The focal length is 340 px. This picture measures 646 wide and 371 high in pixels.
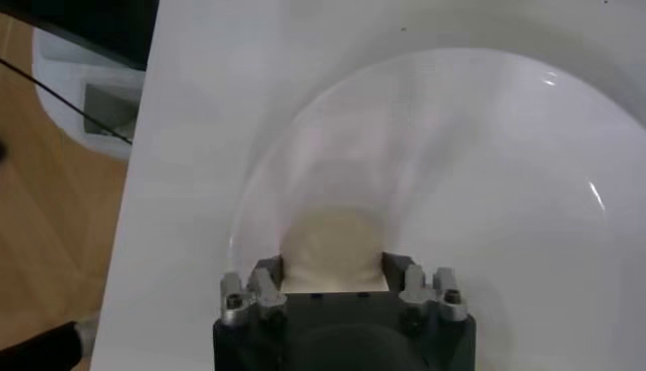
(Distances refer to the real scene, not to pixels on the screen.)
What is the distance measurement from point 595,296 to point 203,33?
1.189 feet

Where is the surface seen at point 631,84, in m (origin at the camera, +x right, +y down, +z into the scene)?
(0.233, -0.076, 0.250)

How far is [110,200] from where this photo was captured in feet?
3.566

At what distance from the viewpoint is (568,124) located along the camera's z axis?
233mm

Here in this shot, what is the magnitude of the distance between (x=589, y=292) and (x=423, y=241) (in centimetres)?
12.3

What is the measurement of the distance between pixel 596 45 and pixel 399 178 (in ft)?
0.604

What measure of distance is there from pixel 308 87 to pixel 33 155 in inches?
50.37

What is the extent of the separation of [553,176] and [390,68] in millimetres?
143

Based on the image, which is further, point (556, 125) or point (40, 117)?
point (40, 117)

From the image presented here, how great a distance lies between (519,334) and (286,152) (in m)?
0.216

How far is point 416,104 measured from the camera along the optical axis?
24.4cm

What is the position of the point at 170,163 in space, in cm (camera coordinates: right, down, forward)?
(-12.4, -1.8, 27.2)

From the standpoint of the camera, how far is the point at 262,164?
23.7 cm

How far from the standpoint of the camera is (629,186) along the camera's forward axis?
22.8 centimetres

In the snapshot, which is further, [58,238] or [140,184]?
[58,238]

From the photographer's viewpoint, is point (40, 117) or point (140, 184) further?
point (40, 117)

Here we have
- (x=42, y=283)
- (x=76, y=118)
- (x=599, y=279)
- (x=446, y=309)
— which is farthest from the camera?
(x=42, y=283)

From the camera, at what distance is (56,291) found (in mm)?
1082

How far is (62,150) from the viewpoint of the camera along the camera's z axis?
1.111 metres

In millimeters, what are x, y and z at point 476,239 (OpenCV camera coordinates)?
(114, 40, 247)

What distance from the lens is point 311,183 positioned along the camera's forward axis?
249 millimetres

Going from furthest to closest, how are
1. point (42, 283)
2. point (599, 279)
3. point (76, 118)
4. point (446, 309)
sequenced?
point (42, 283)
point (76, 118)
point (599, 279)
point (446, 309)

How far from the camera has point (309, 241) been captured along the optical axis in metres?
0.229
